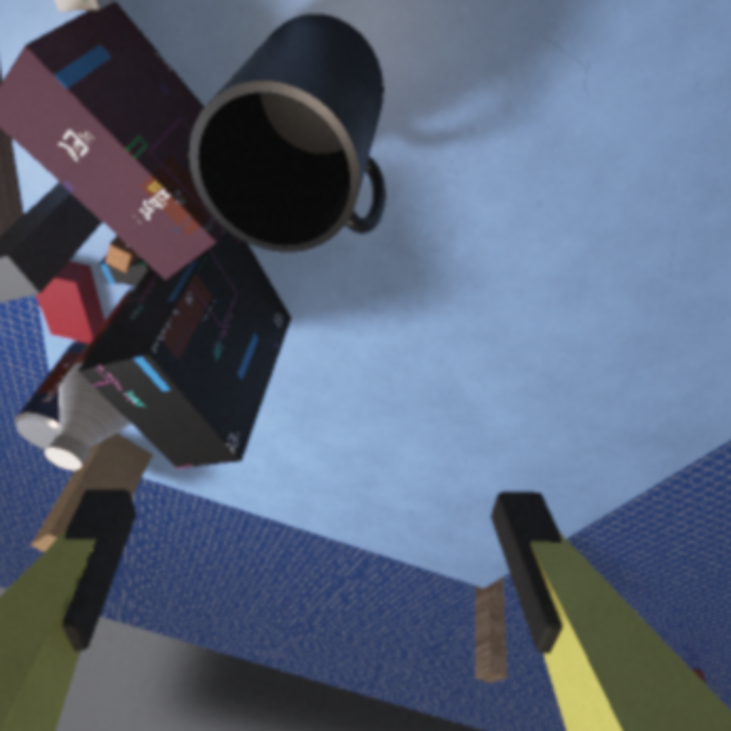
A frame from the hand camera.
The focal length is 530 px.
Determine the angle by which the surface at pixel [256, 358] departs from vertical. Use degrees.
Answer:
0
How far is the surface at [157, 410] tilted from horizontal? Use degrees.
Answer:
0
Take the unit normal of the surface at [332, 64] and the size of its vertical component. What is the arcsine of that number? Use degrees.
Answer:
1
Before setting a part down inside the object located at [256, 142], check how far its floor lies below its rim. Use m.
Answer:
0.13
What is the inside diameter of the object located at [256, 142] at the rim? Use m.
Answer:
0.09
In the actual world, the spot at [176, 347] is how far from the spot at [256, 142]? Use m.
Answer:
0.15
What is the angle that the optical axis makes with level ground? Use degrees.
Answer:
45
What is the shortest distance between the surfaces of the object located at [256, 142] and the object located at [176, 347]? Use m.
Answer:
0.08
